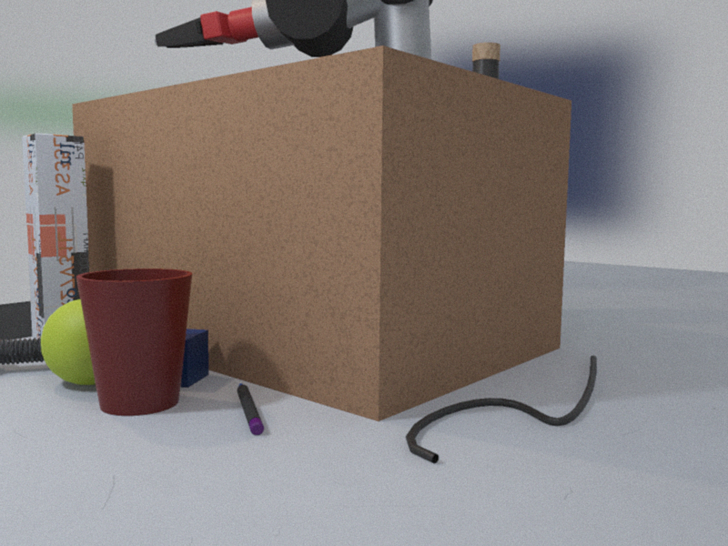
The cup located at (136, 336) and the pen located at (250, 409): distance? 8.1cm.
distance pixel (140, 403) and the box located at (55, 221) 22.1cm.
What's the straight distance from pixel (446, 410) over to pixel (377, 239)? 11.5cm.
Distance of the pen located at (250, 409) from the lens? 38.3cm.
What distance is pixel (460, 373) from the camera at? 45.6cm.
If you stretched a string from pixel (539, 333) straight to pixel (142, 507), how long would it be? 36.8cm.
Relative to the camera, is the box located at (55, 221) farther off than the cup located at (136, 336)? Yes.
